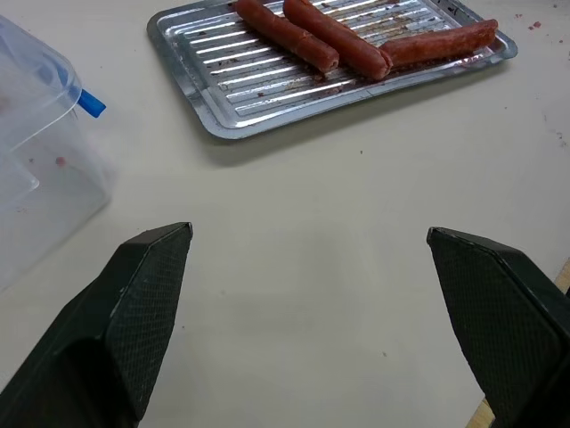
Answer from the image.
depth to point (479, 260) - 7.8 cm
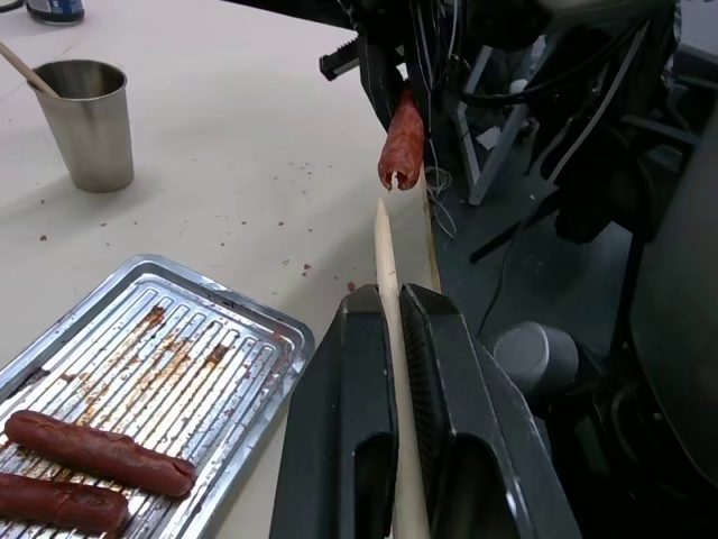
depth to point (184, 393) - 25.0 cm
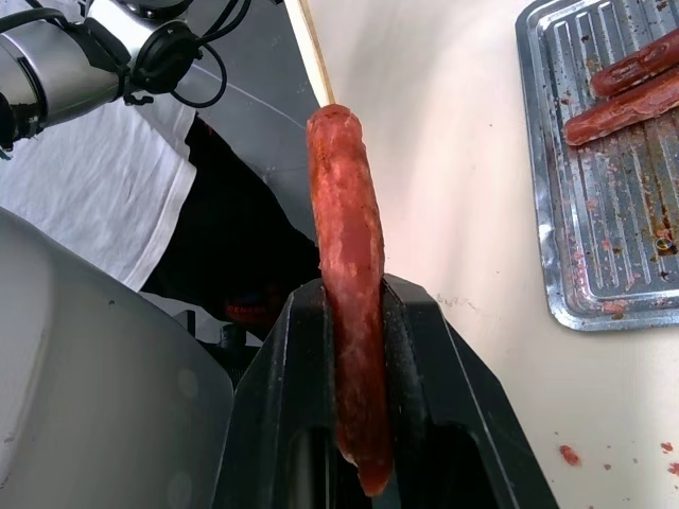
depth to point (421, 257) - 27.9 cm
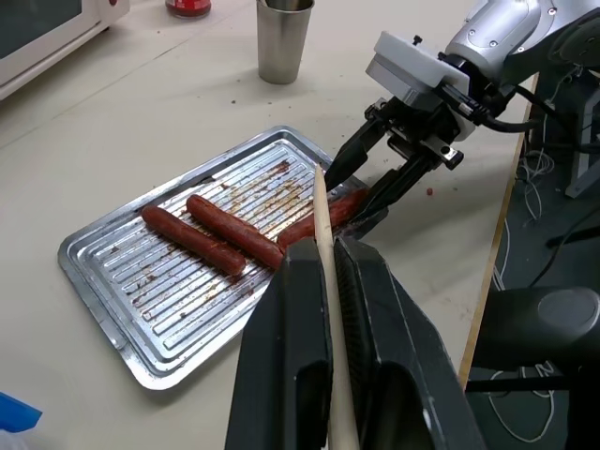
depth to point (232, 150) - 34.1 cm
